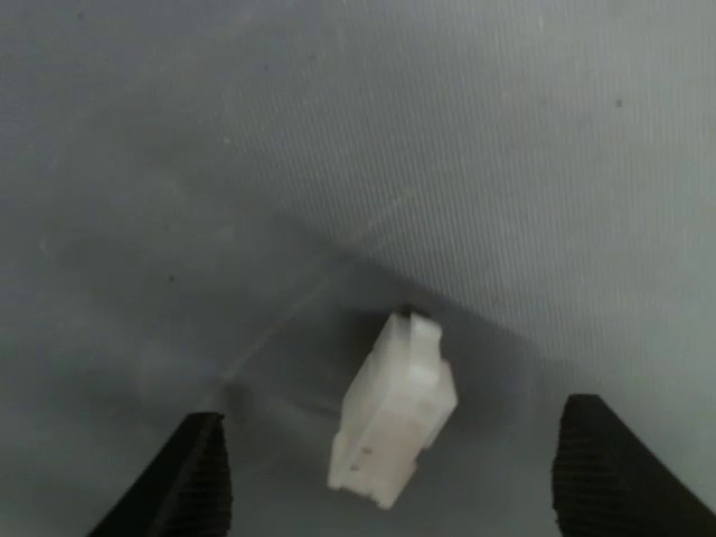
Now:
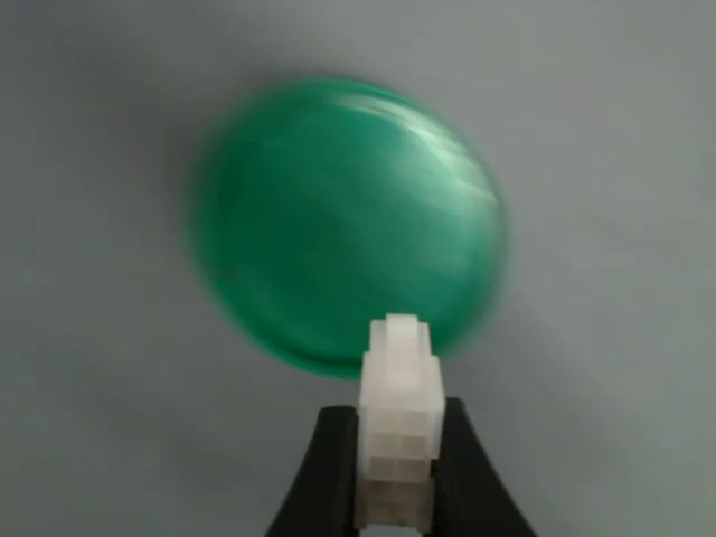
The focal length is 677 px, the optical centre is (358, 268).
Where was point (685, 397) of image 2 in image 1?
[239, 96]
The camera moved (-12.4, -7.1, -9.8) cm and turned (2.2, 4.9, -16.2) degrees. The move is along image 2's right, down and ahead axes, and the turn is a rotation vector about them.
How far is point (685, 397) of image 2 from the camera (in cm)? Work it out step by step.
In image 1: (239, 96)
Lens distortion: small
Without the rotation = (239, 96) rotated by (-2.2, -4.9, 16.2) degrees = (230, 86)
Parallax in x = 230 - 685 = -455 px
Pixels from centre = 230 - 358 = -128 px
Depth = (focal length * move right - pixels from centre * move ahead) / parallax = (677 * (-12.4) - (-128) * (-9.8)) / (-455) = (-8394.8 - 1254.4) / (-455) = -9649.2 / (-455) = 21.2 cm
